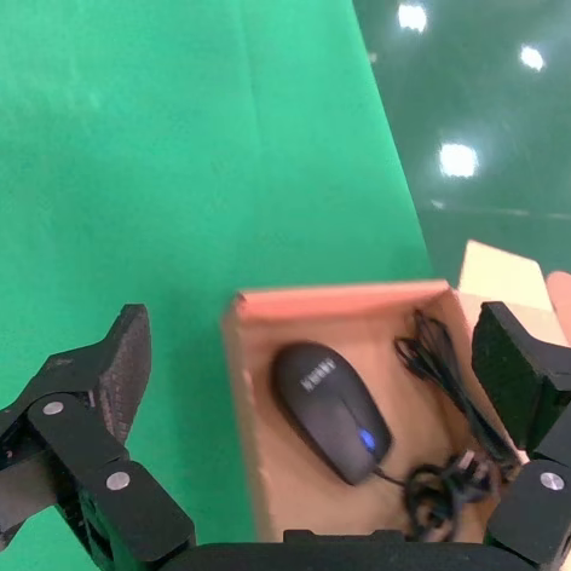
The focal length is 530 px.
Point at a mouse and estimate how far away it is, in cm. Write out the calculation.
Location: (322, 393)
Endpoints: (285, 345), (376, 467)
Size in the image = √((376 - 285)² + (467 - 345)²) = 152 px
Actual size ≈ 10.0 cm
Distance = focal length × actual size / size in the image = 530 × 10.0 / 152 = 34.9 cm
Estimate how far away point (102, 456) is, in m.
0.087
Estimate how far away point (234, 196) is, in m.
0.434
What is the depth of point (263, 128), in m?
0.480
